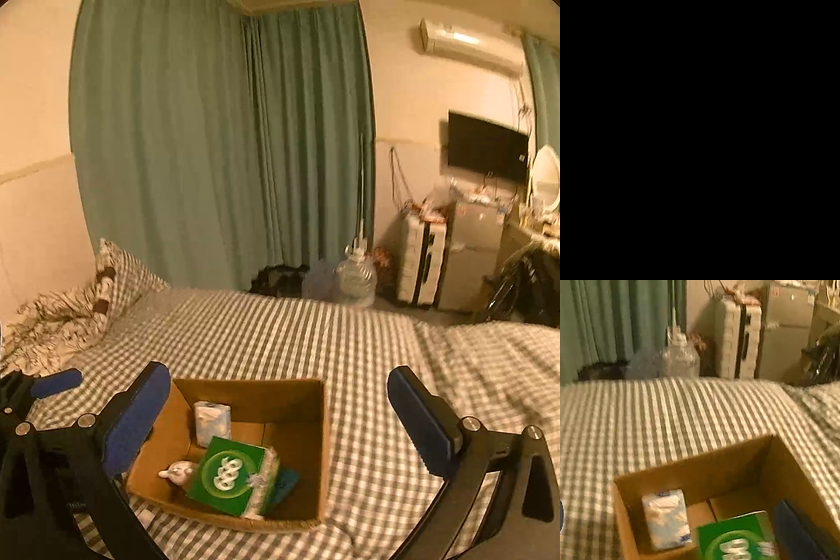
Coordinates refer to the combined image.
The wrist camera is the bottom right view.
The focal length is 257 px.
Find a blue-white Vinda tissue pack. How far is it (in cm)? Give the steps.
Position in the image: (666, 518)
Endpoints: (646, 525), (686, 515)
Apparent size = sqrt((686 - 646)**2 + (525 - 515)**2) = 41 px
Actual size ~ 5.2 cm
Distance from the camera = focal length * actual size / apparent size = 257 * 5.2 / 41 = 32.6 cm
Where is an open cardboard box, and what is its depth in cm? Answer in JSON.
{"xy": [795, 473], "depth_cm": 28.6}
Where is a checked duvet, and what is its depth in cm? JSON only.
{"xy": [594, 440], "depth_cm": 48.0}
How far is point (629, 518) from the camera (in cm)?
34.2
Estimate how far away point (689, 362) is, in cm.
156.2
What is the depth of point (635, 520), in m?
0.349
